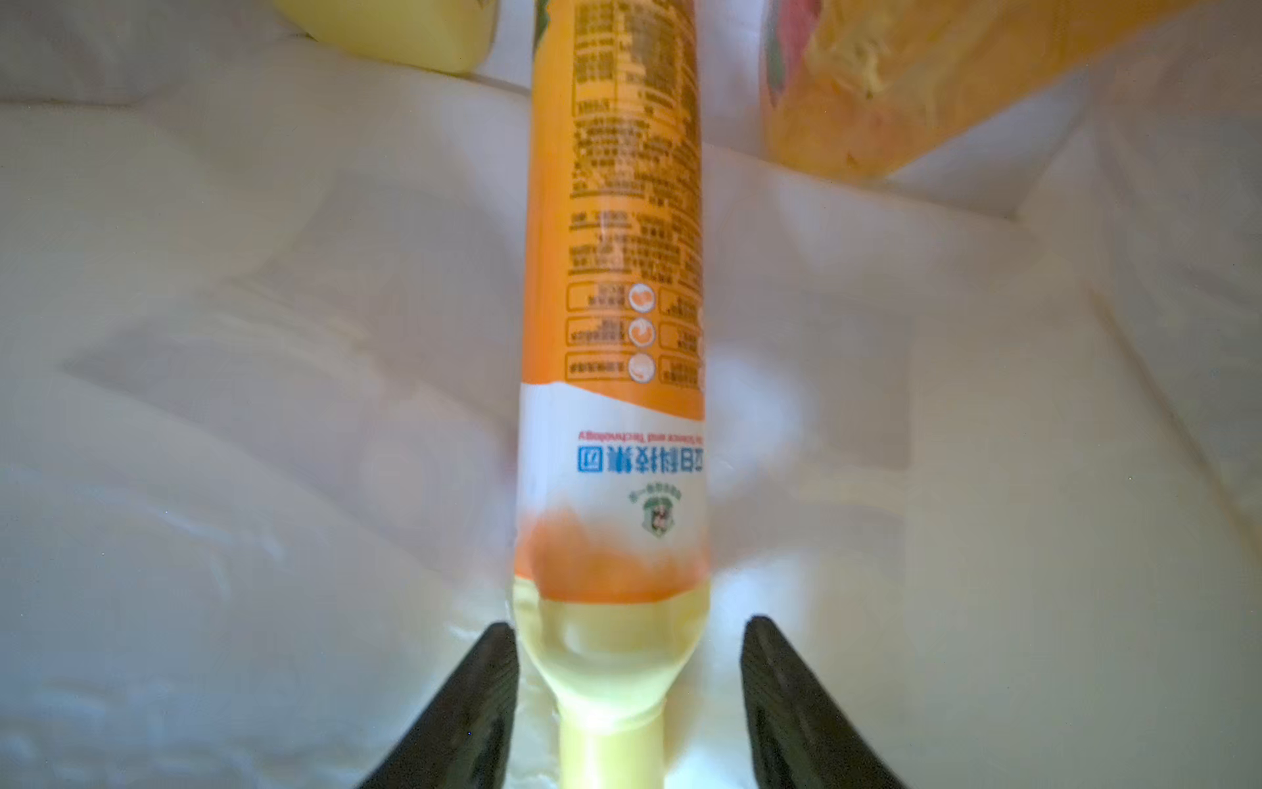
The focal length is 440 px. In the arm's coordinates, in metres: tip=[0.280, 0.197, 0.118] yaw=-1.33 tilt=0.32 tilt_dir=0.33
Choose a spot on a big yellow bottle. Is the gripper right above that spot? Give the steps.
Big yellow bottle: at (611, 149)
Going straight down, the gripper lands at: (632, 632)
Error right in the image ≈ -0.006 m
Error up in the image ≈ 0.105 m
Image right, in the arm's axes = (cos(yaw), sin(yaw)) = (cos(-1.33), sin(-1.33)) = (0.238, -0.971)
Image up, in the arm's axes = (-sin(yaw), cos(yaw)) = (0.971, 0.238)
Move = error right * image right + error up * image up = -0.006 * (0.238, -0.971) + 0.105 * (0.971, 0.238) = (0.101, 0.031) m
New position = tip + move = (0.280, 0.197) + (0.101, 0.031) = (0.381, 0.228) m
Length of the move = sqrt(0.101^2 + 0.031^2) = 0.106 m
Lined up (within 0.02 m)? 0.106 >= 0.02, so no
